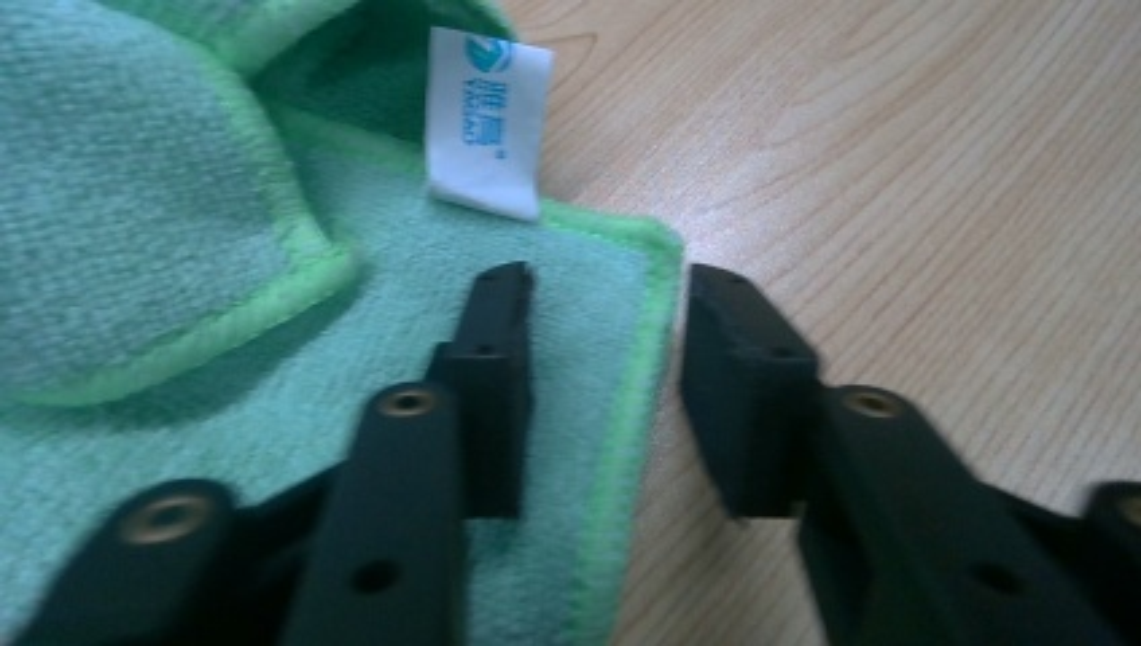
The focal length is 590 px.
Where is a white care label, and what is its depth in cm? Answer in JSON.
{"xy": [488, 74], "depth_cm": 10.7}
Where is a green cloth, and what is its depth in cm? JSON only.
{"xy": [240, 270], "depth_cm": 10.1}
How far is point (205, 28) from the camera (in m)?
0.096
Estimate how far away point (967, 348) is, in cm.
11.3
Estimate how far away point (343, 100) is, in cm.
12.6
